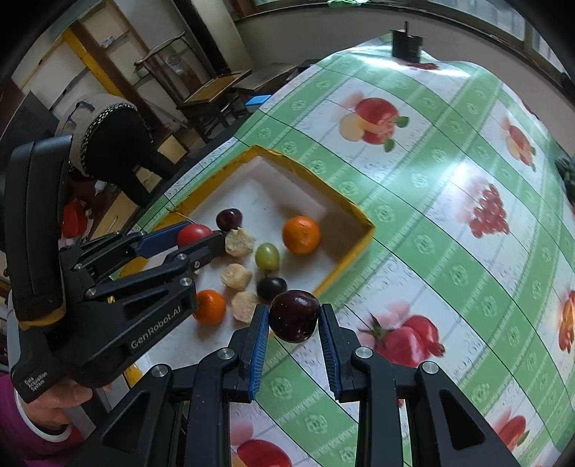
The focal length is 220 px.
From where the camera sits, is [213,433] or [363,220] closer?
[213,433]

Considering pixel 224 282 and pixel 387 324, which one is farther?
pixel 224 282

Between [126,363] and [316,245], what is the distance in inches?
6.84

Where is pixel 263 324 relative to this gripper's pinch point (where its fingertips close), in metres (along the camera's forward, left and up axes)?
(-0.026, 0.013, 0.003)

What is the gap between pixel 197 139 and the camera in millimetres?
1578

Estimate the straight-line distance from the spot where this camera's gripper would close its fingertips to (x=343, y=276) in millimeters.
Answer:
92

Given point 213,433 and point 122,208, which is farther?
point 122,208

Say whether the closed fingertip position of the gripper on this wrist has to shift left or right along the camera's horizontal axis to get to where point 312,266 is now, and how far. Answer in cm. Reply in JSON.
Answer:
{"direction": "right", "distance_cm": 2.1}

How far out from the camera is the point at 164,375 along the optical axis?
62mm

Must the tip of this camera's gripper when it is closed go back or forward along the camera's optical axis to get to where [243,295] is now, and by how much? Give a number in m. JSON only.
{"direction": "forward", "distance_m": 0.078}

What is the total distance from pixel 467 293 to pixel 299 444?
21.7cm

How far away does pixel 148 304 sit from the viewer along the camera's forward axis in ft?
0.302

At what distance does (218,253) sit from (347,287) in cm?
11.8

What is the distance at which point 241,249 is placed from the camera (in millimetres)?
226

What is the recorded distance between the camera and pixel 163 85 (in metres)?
0.993

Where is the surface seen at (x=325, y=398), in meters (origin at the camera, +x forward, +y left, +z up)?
(0.167, -0.033, -0.128)

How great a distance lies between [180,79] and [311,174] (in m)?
1.673

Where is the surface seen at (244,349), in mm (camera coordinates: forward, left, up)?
(82, 18, -38)

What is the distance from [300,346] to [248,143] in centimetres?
27.5

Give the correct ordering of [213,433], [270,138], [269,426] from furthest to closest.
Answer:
[270,138] → [269,426] → [213,433]

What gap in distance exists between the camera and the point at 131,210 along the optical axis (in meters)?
1.427

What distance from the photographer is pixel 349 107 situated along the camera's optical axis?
24.7 centimetres

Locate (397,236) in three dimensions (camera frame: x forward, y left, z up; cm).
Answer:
(20.3, -10.8, 1.8)

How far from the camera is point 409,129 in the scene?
0.741 feet

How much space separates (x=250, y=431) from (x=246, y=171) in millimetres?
309

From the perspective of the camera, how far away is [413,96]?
0.219 m

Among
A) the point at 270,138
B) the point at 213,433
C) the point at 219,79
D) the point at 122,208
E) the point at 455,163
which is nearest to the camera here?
the point at 213,433
